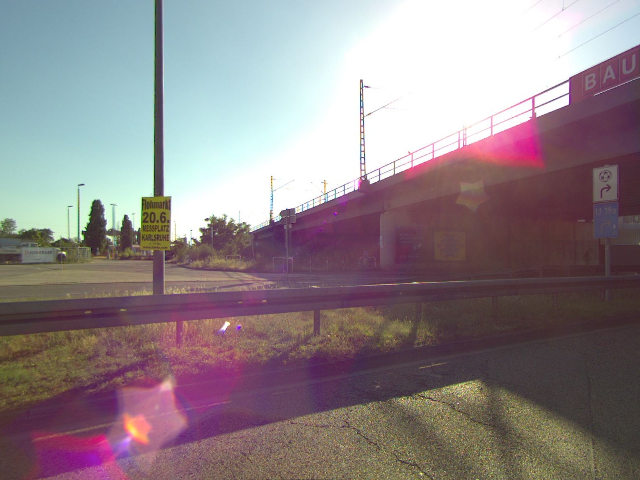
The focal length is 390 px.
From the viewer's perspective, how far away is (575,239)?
43.0 meters

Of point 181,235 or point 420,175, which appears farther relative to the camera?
point 181,235

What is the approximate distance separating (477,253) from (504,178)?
17580mm

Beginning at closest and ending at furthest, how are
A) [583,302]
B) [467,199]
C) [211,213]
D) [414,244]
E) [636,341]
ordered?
[636,341] < [583,302] < [467,199] < [414,244] < [211,213]

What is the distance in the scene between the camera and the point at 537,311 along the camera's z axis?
7.90 meters

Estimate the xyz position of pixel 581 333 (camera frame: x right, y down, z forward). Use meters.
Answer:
(4.61, 1.58, 7.12)

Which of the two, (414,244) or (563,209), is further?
(563,209)

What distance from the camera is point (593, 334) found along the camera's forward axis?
696 centimetres

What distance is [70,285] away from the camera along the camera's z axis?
1348 centimetres

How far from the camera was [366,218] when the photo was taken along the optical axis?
46.7 metres

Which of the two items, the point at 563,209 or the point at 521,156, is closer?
the point at 521,156

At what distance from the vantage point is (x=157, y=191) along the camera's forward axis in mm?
6821

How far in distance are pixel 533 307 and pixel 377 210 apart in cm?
2930

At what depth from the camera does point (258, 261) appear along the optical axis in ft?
97.0

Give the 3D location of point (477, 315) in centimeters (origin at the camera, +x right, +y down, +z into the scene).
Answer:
(280, 129, 715)

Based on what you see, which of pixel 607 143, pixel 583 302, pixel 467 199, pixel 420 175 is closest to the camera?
pixel 583 302

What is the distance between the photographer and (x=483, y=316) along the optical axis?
23.3ft

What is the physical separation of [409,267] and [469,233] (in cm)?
1067

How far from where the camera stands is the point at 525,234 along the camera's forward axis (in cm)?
3972

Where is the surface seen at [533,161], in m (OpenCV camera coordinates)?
(10.20, -3.62, 19.28)

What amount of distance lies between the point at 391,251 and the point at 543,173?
14.6 metres

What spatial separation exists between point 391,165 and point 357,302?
24.0 metres

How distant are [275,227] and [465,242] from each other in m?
41.9
